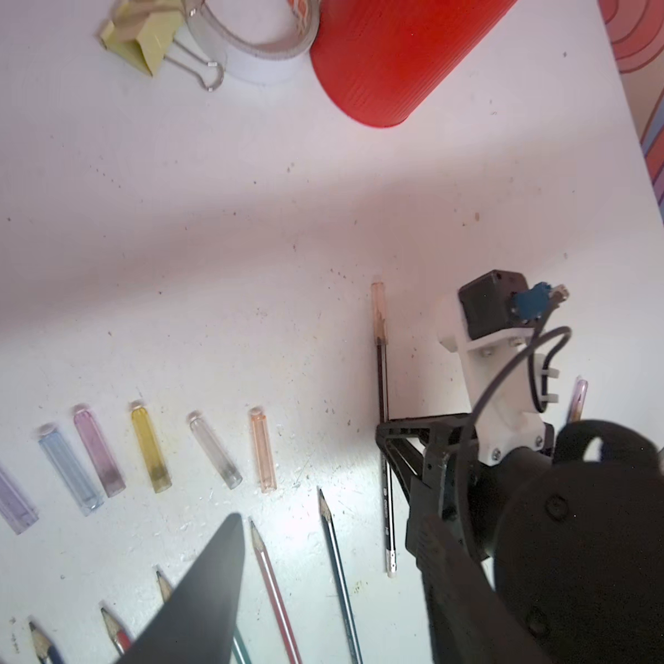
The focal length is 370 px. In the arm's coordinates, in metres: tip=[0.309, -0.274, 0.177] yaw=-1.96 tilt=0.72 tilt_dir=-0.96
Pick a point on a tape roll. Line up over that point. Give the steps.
Tape roll: at (260, 63)
Going straight down, the gripper lands at: (225, 439)
Offset right in the picture ≈ 0.014 m
Offset up in the picture ≈ 0.236 m
Picture right, in the arm's axes = (cos(yaw), sin(yaw)) = (cos(-1.96), sin(-1.96)) = (-0.379, -0.925)
Picture up, in the arm's axes = (-sin(yaw), cos(yaw)) = (0.925, -0.379)
Move = offset right × picture right + offset up × picture up = 0.014 × (-0.379, -0.925) + 0.236 × (0.925, -0.379) = (0.213, -0.102) m
Target = tip + move = (0.309, -0.274) + (0.213, -0.102) = (0.522, -0.376) m
Distance to move = √(0.213² + (-0.102)²) = 0.236 m
Already lined up (within 0.02 m)? 0.236 ≥ 0.02, so no
